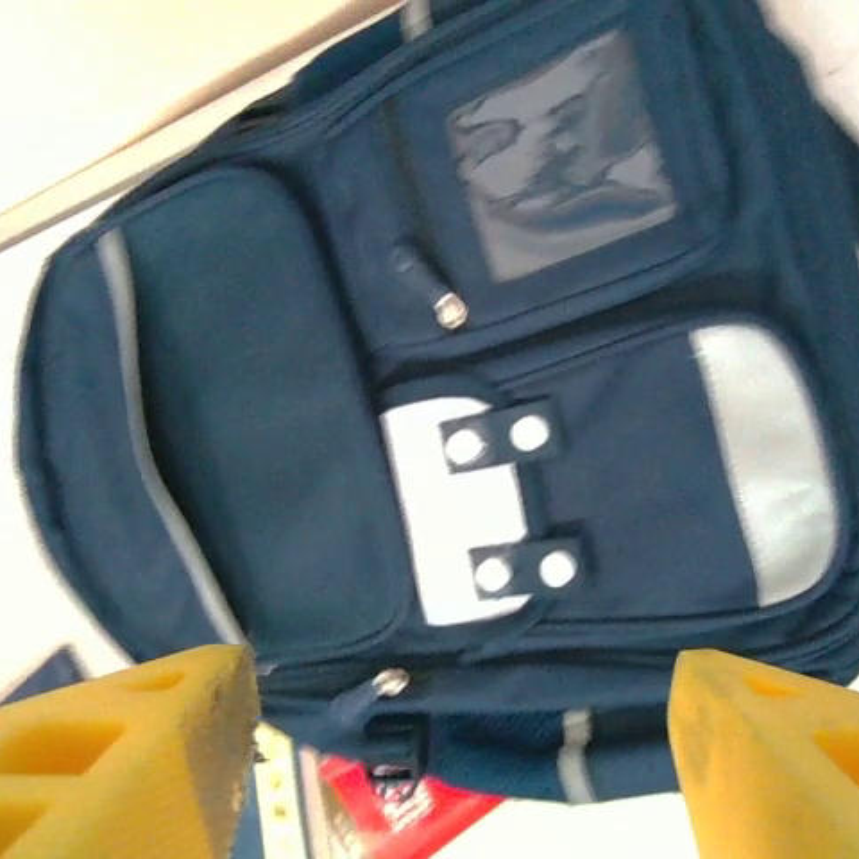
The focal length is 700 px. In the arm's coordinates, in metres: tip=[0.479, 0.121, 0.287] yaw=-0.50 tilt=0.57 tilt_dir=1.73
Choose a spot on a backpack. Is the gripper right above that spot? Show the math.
Backpack: pixel (462, 389)
Where the gripper would land: (650, 501)
Gap right in the picture ≈ -0.084 m
Gap up in the picture ≈ 0.048 m
Picture right, in the arm's axes = (cos(yaw), sin(yaw)) = (cos(-0.50), sin(-0.50)) = (0.878, -0.479)
Picture up, in the arm's axes = (-sin(yaw), cos(yaw)) = (0.479, 0.878)
Move = gap right × picture right + gap up × picture up = -0.084 × (0.878, -0.479) + 0.048 × (0.479, 0.878) = (-0.051, 0.082) m
Goal = tip + move = (0.479, 0.121) + (-0.051, 0.082) = (0.428, 0.203) m
Length of the move = √((-0.051)² + 0.082²) = 0.097 m
Lined up (within 0.02 m)? 0.097 ≥ 0.02, so no
